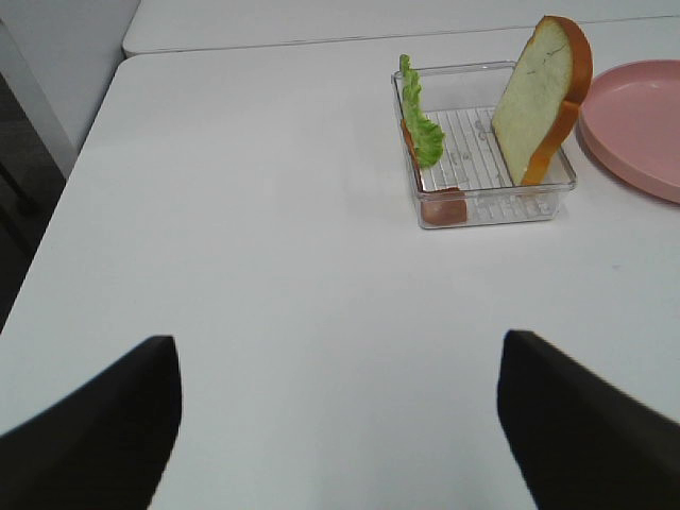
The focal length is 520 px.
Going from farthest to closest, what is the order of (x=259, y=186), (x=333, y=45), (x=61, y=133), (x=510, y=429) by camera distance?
(x=333, y=45)
(x=61, y=133)
(x=259, y=186)
(x=510, y=429)

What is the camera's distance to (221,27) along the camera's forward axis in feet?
2.418

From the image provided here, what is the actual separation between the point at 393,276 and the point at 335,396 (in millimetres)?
115

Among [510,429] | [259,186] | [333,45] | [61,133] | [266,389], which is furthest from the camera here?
[333,45]

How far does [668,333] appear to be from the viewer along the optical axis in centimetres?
39.5

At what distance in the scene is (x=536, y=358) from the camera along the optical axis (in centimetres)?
10.2

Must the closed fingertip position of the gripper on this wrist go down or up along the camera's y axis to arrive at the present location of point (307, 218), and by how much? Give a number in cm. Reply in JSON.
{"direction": "up", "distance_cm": 4.4}

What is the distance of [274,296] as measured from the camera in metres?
0.434

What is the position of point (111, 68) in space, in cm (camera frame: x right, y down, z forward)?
(-29.7, -21.3, 69.2)

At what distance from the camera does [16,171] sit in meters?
1.829

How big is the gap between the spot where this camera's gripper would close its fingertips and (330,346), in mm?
286

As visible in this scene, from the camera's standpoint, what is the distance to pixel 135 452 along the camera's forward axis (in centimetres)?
9.6

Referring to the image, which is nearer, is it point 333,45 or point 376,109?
point 376,109

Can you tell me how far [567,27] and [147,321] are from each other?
1.360ft

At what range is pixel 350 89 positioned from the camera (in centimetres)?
62.4

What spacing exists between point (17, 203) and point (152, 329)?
1.601 m

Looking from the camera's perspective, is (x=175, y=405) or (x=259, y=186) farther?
(x=259, y=186)

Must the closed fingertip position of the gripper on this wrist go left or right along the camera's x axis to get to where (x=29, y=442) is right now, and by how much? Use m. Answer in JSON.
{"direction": "left", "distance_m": 0.044}

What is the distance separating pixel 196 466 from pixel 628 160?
1.522 ft

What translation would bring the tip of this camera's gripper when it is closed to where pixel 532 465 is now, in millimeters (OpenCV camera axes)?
(39, 15, -16)

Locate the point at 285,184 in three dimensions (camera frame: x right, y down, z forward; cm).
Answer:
(-5.3, -4.7, 52.3)

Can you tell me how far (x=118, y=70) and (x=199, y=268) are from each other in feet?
1.194

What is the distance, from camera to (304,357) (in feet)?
1.300

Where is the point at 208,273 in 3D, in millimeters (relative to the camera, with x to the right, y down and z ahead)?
(-112, 36, 454)

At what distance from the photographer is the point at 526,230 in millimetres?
469

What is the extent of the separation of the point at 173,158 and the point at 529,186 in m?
0.356

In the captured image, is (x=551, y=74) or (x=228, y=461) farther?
(x=551, y=74)
